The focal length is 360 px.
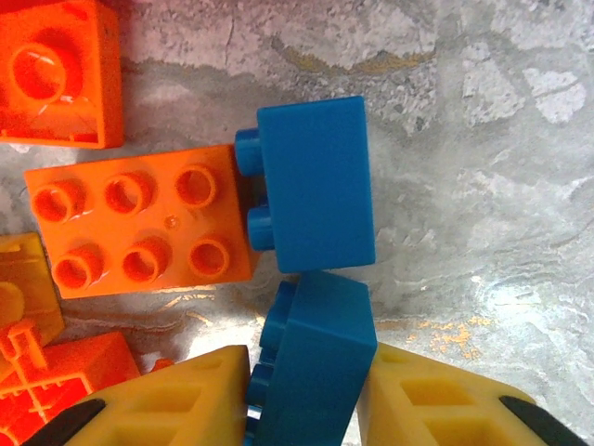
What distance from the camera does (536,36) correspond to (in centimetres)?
8.7

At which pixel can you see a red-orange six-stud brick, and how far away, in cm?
(140, 224), 8.2 cm

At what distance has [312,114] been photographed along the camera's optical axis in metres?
0.063

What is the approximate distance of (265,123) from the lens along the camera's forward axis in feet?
0.210

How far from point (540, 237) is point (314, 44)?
8.0 centimetres

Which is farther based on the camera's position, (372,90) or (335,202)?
(372,90)

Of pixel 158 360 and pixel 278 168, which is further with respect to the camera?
pixel 158 360

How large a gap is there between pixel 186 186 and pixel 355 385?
5.7 centimetres

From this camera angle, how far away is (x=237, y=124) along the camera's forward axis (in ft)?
0.311

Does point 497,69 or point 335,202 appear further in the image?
point 497,69

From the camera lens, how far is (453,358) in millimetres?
110

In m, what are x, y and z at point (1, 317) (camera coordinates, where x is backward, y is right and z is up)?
(-0.091, -0.076, -0.024)

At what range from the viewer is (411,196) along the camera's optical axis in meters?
0.098

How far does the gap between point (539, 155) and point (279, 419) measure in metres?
0.092

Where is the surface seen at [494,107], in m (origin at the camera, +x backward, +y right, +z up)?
(-0.092, 0.050, 0.030)

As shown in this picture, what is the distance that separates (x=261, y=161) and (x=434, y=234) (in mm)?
57

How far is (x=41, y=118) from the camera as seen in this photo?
0.295 feet

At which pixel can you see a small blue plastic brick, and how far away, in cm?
[316,361], 7.6 cm

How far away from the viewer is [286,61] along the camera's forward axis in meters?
0.091

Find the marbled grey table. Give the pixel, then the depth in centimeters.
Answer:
(483, 139), 9.4 centimeters
